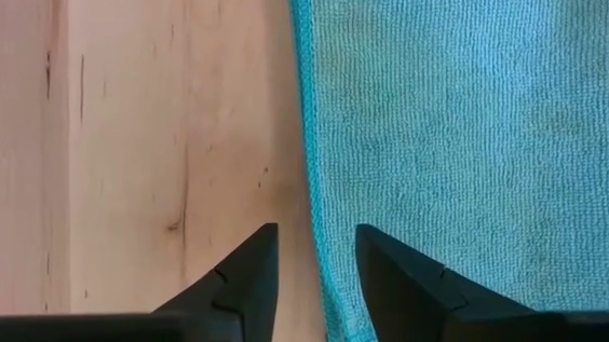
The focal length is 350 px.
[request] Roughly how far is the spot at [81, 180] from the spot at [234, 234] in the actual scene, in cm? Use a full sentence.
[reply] A straight line from the spot at [81, 180] to the spot at [234, 234] would be 6.3 cm long.
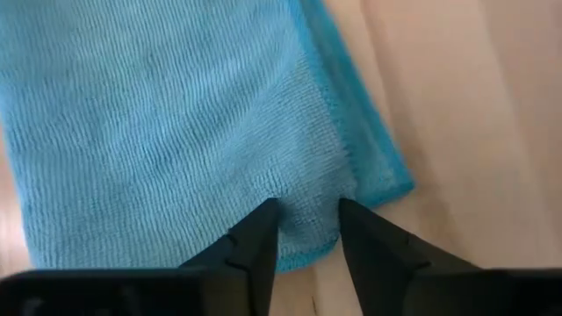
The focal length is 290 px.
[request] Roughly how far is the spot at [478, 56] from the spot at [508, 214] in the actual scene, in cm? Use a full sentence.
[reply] A straight line from the spot at [478, 56] to the spot at [508, 214] would be 6.4 cm long.
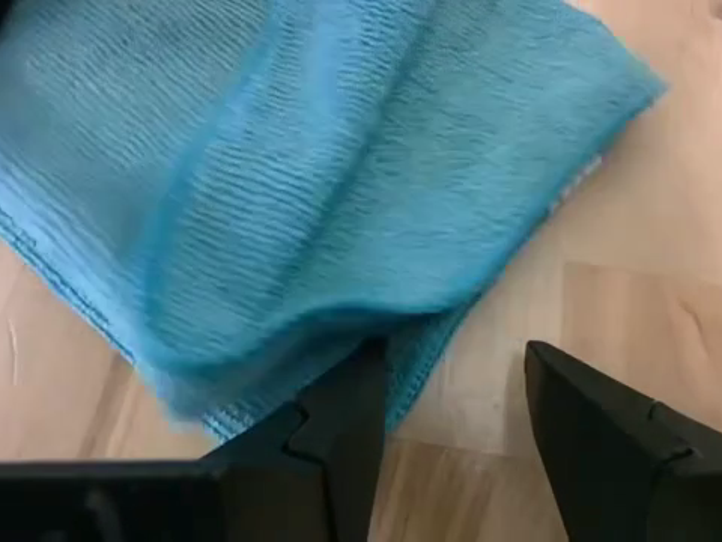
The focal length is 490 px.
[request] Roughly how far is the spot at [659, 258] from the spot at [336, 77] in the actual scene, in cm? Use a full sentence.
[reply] A straight line from the spot at [659, 258] to the spot at [336, 77] would be 9.0 cm long.
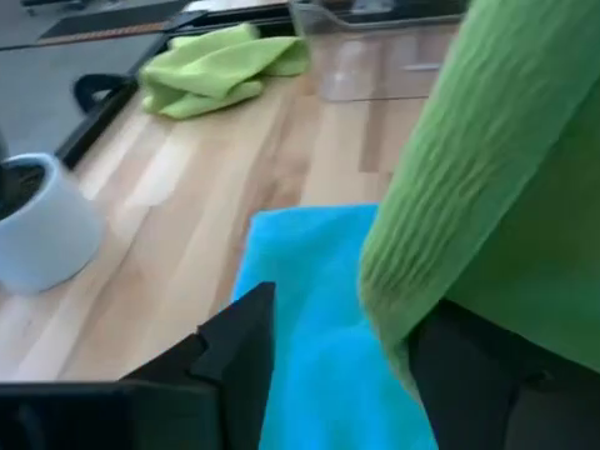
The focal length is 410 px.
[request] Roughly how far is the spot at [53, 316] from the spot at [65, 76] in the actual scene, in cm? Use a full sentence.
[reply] A straight line from the spot at [53, 316] to the spot at [65, 76] would be 295.2 cm long.
